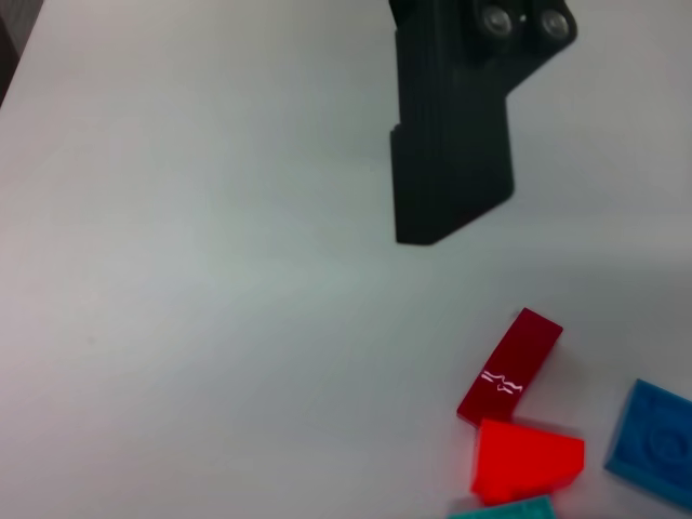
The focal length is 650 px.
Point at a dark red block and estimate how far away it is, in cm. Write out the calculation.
Pixel: (508, 367)
Edge pixels: (488, 359), (530, 383)
Apparent size = sqrt((530 - 488)**2 + (383 - 359)**2) = 48 px
True size ~ 1.6 cm
Depth = focal length * true size / apparent size = 650 * 1.6 / 48 = 21.7 cm
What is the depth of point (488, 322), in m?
0.245
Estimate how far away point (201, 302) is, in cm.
25.1
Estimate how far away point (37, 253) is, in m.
0.266
